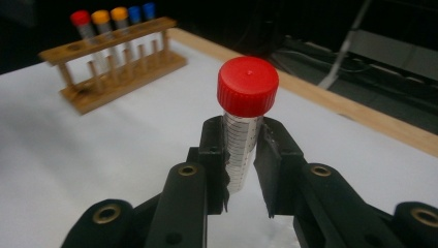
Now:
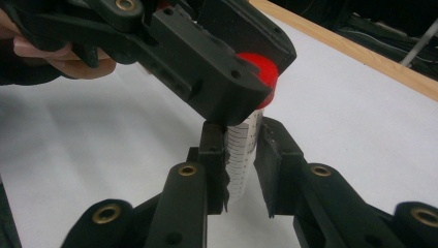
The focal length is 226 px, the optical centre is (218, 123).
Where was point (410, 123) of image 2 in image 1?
[306, 128]
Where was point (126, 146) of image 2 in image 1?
[57, 185]
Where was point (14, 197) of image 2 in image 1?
out of view
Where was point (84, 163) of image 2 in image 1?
[11, 210]
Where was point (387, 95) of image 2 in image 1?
[290, 108]
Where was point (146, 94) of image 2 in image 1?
[77, 135]
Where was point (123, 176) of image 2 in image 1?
[53, 214]
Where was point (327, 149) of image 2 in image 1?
hidden
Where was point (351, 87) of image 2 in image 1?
hidden
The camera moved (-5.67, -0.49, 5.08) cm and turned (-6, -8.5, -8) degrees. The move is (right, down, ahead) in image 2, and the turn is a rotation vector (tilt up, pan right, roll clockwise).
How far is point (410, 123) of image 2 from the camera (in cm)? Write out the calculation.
In image 1: (306, 128)
Lens distortion: small
With the camera's turn undone = (306, 128) rotated by (6, 8.5, 8) degrees = (347, 119)
Disparity in x = 347 − 410 = -63 px
Pixels from centre = 347 − 218 = 129 px
Depth = (focal length × move right − pixels from centre × move ahead) ÷ disparity = (226 × (-5.67) − 129 × 5.08) ÷ (-63) = (-1281.42 − 655.32) ÷ (-63) = -1936.74 ÷ (-63) = 30.7 cm
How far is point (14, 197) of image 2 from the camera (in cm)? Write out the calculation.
In image 1: out of view, so can't triangulate
Depth ≈ 20.8 cm
